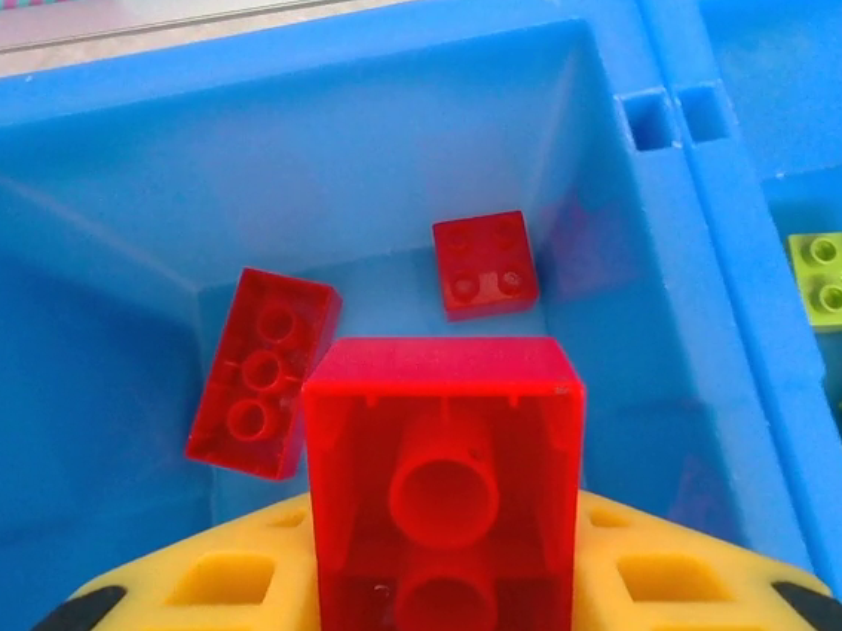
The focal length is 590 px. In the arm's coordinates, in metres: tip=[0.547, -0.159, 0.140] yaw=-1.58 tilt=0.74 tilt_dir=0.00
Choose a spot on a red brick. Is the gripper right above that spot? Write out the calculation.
Red brick: at (443, 443)
Where the gripper would land: (446, 523)
Offset right in the picture ≈ 0.000 m
Offset up in the picture ≈ 0.011 m
Picture right, in the arm's axes = (cos(yaw), sin(yaw)) = (cos(-1.58), sin(-1.58)) = (-0.009, -1.000)
Picture up, in the arm's axes = (-sin(yaw), cos(yaw)) = (1.000, -0.009)
Move = offset right * picture right + offset up * picture up = 0.000 * (-0.009, -1.000) + 0.011 * (1.000, -0.009) = (0.011, 0.000) m
Target = tip + move = (0.547, -0.159) + (0.011, 0.000) = (0.558, -0.159) m
Distance to move = sqrt(0.011^2 + 0.000^2) = 0.011 m
Lined up (within 0.02 m)? 0.011 < 0.02, so yes
